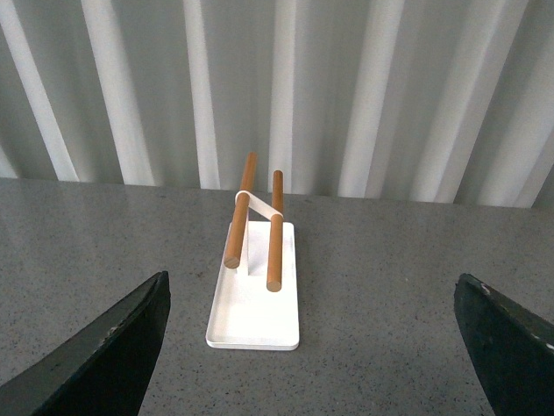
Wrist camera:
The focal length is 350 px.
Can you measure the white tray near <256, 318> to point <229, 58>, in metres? 0.419 m
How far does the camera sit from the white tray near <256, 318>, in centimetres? 42.8 cm
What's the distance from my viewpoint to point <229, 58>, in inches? 23.1 in
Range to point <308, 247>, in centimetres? 56.0 cm
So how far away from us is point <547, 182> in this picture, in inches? 28.0 in
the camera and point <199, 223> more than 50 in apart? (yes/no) no
